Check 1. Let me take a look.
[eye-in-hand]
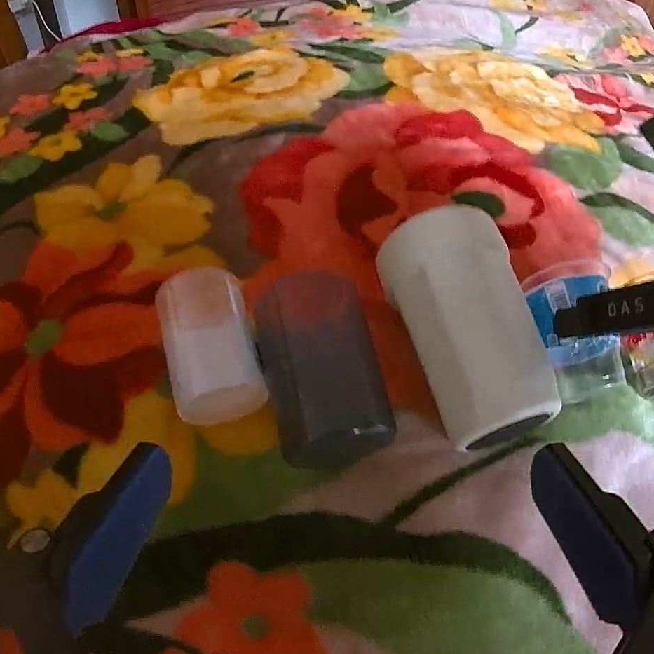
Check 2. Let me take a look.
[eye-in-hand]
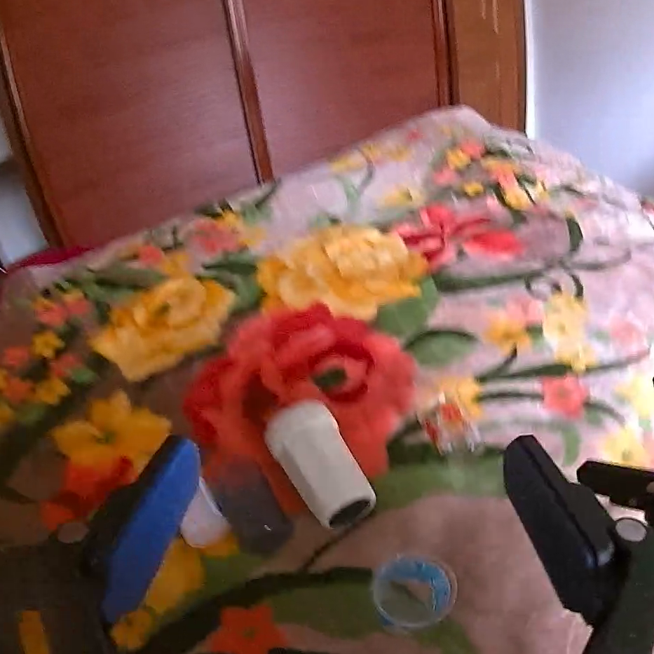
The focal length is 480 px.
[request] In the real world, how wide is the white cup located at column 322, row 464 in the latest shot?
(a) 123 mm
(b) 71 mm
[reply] b
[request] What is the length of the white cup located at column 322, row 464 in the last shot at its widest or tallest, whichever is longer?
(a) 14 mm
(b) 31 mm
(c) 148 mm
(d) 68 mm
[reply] c
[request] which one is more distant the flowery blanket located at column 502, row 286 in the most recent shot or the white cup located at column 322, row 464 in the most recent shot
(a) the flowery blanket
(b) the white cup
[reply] a
